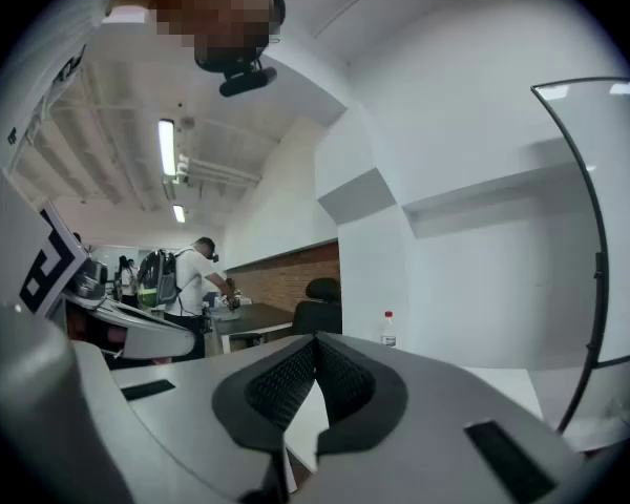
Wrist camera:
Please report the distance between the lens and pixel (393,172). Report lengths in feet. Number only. 2.3
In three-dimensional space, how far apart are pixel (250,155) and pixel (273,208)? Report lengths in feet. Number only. 3.7
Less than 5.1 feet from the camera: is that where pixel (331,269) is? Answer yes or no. yes
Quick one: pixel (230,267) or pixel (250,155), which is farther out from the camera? pixel (230,267)
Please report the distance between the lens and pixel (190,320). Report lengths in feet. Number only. 3.1
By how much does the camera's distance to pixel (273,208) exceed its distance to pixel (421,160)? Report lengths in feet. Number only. 4.0
